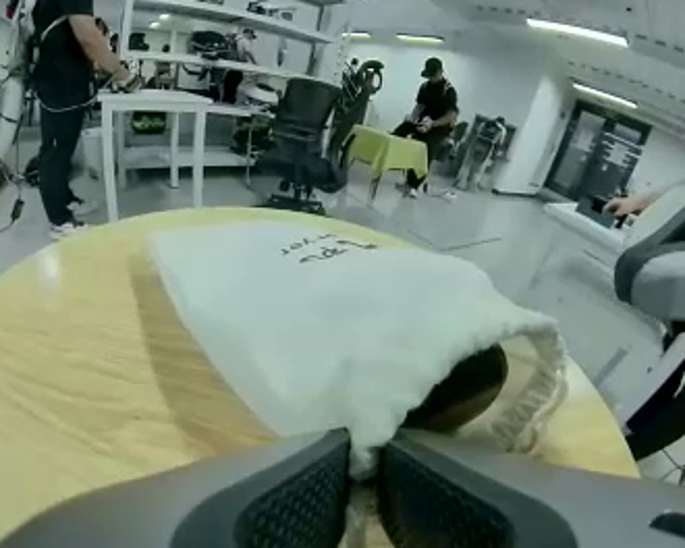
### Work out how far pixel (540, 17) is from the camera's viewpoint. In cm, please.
Pixel (540, 17) sits about 326.5 centimeters away.

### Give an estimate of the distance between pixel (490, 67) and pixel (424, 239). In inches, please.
~174.4 inches

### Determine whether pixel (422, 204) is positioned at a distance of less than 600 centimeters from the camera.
yep

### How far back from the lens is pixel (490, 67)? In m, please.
I'd say 4.723 meters.

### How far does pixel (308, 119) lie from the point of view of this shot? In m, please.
Depth: 2.321 meters.

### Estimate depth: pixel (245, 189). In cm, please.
It's 263.8 centimeters away.

